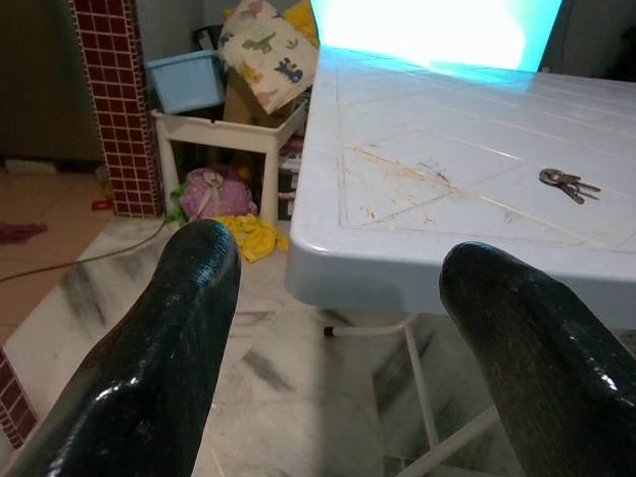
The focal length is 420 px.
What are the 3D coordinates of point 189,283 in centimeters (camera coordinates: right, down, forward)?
(-2.3, 0.8, 7.5)

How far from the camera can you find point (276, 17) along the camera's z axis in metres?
1.369

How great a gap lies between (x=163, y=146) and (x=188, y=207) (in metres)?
0.226

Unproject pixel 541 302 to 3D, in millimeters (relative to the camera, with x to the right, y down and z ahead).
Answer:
(39, 11, 71)

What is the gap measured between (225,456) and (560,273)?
807 mm

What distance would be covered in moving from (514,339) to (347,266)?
17.0cm

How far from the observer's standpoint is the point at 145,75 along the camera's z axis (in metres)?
1.318

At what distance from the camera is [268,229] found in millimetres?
1448

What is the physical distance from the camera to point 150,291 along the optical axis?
0.073 m

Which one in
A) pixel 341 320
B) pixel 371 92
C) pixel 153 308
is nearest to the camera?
pixel 153 308

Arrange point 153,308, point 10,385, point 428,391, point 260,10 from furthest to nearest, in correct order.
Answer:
point 260,10, point 428,391, point 10,385, point 153,308

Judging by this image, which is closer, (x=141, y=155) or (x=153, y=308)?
(x=153, y=308)

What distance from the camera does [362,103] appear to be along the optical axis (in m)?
0.527

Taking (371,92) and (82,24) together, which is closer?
(371,92)

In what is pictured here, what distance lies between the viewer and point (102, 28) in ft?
3.947

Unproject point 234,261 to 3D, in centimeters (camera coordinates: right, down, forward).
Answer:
(-2.0, 0.5, 9.6)

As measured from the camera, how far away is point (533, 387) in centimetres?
6.9

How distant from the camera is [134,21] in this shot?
1218mm

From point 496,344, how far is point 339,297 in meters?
0.178

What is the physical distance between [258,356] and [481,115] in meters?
0.768

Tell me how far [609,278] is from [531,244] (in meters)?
0.047

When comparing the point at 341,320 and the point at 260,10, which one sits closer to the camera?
the point at 341,320

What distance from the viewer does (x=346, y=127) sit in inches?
17.20
